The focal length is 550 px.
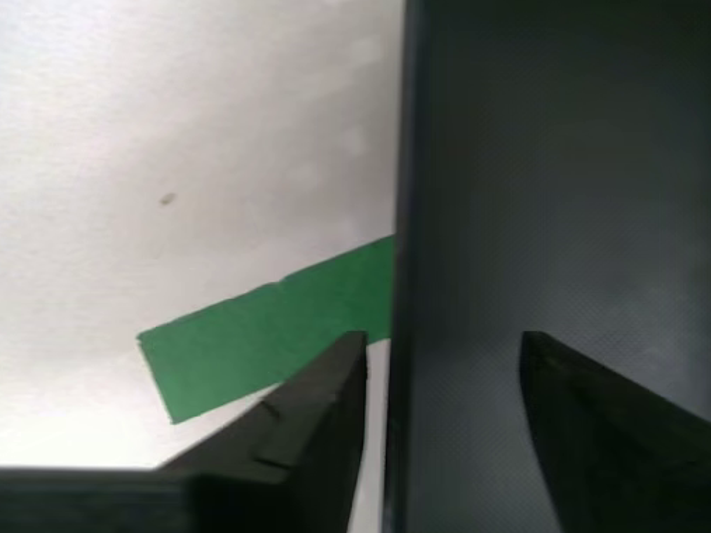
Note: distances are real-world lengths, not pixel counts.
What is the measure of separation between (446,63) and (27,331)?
126 mm

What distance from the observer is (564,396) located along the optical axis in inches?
3.18

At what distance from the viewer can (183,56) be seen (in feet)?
0.463

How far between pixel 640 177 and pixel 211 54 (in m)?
0.119

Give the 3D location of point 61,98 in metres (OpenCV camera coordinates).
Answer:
(-0.072, -0.041, 0.139)

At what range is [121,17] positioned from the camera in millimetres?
140

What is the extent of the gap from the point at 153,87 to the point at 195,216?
34 mm

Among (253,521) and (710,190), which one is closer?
(253,521)

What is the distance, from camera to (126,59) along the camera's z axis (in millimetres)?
140

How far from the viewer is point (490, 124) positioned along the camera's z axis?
0.478 feet

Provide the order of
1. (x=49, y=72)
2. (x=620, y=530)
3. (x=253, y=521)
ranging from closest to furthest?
(x=253, y=521)
(x=620, y=530)
(x=49, y=72)

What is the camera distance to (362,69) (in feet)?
0.481

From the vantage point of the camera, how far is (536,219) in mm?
146

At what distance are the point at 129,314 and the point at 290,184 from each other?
0.171 feet

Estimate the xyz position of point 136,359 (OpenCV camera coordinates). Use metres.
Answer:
(-0.055, 0.023, 0.142)

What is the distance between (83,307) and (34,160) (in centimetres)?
3.8

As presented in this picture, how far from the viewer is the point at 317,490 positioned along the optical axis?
65 millimetres

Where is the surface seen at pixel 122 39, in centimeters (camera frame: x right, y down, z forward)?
(-5.8, -5.6, 14.0)

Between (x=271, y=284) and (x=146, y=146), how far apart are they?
4.6 centimetres

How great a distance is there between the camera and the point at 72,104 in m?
0.139

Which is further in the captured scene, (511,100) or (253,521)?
(511,100)

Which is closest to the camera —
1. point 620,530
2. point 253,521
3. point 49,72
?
point 253,521
